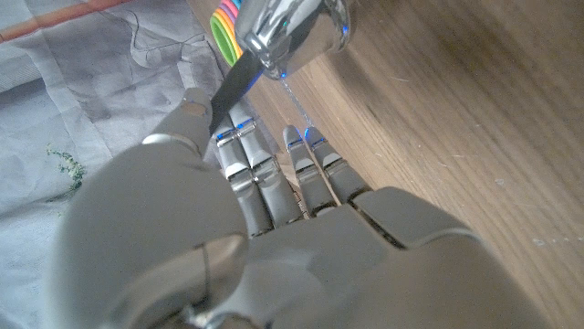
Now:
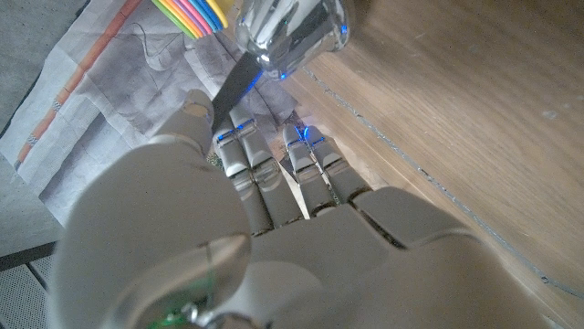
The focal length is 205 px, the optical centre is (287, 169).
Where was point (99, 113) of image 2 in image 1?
[39, 79]
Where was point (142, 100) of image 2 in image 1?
[108, 87]
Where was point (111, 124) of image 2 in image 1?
[51, 97]
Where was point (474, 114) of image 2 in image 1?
[477, 223]
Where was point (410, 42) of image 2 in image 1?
[447, 155]
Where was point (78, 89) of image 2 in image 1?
[20, 41]
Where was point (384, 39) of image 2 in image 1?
[423, 144]
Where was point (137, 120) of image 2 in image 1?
[91, 104]
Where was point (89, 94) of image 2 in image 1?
[34, 53]
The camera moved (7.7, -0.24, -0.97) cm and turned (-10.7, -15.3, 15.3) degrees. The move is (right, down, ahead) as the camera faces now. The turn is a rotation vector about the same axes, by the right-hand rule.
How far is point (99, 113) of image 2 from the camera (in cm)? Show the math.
Match in image 1: (39, 79)
Lens distortion: small, but non-square pixels can throw off triangulation
Estimated depth ≈ 67.5 cm
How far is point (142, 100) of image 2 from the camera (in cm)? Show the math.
Match in image 1: (108, 87)
Lens distortion: small, but non-square pixels can throw off triangulation
Estimated depth ≈ 65.8 cm
